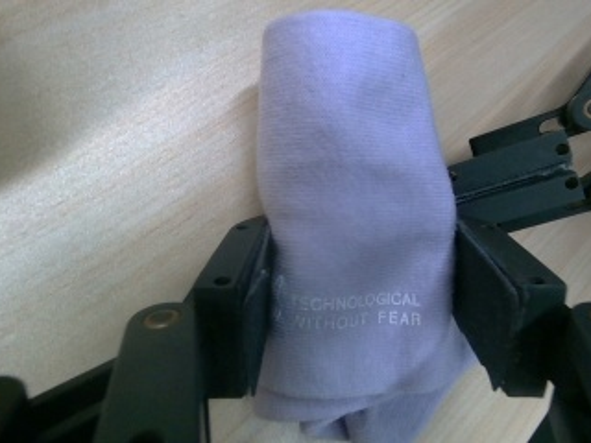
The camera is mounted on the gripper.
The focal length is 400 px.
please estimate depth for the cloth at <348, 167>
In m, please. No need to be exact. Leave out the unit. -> 0.07
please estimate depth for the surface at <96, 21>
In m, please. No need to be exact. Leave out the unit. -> 0.10
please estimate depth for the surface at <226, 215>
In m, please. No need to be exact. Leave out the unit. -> 0.11
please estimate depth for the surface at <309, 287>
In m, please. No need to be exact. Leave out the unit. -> 0.08
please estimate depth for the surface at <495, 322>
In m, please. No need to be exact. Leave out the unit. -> 0.07
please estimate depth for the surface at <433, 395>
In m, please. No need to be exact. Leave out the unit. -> 0.09
